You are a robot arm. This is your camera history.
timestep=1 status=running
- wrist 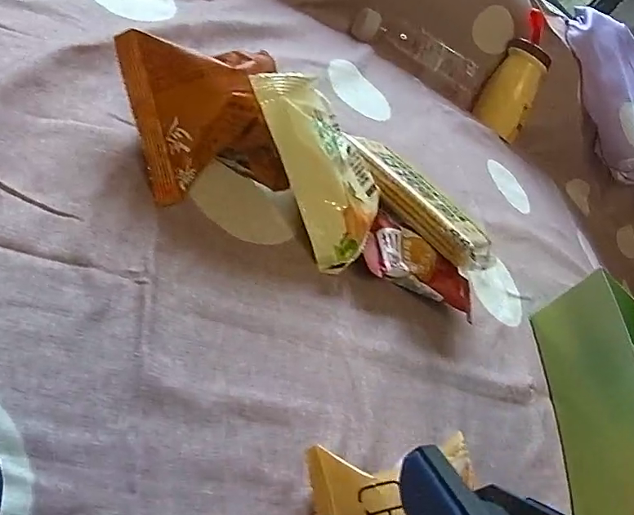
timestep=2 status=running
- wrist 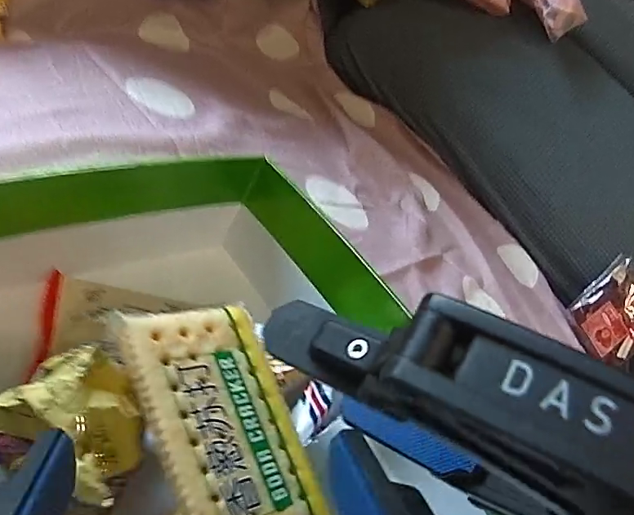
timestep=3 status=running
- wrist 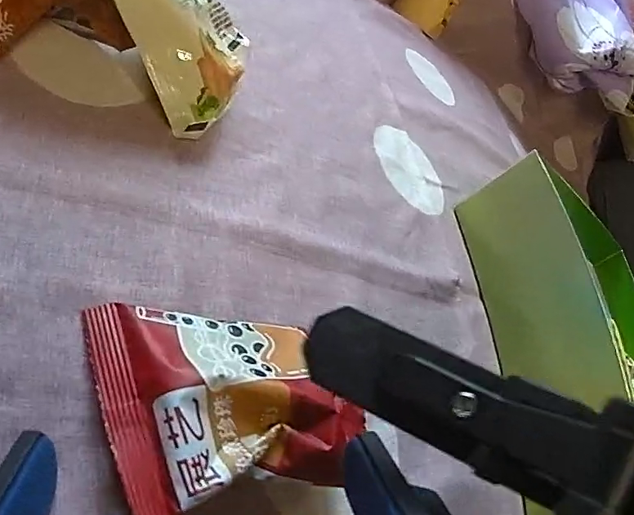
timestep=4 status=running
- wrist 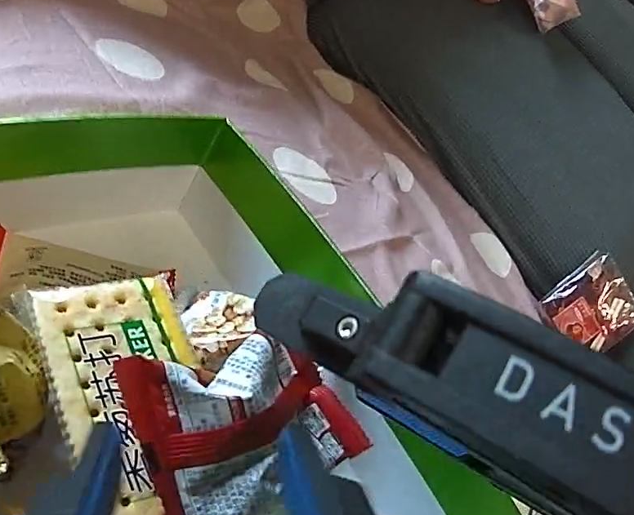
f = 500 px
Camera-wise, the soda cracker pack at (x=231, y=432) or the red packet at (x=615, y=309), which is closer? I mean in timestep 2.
the soda cracker pack

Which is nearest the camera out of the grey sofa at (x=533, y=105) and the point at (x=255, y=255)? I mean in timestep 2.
the point at (x=255, y=255)

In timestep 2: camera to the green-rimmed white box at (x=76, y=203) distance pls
210 mm

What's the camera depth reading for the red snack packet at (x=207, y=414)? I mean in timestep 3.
119 mm

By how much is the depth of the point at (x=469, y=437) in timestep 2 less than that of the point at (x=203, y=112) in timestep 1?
118 mm

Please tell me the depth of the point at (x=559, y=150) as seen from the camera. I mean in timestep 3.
825 mm

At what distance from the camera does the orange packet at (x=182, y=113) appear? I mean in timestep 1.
201 mm

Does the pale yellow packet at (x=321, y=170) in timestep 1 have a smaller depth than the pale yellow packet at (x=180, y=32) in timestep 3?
no

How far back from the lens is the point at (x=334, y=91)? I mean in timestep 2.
724 mm

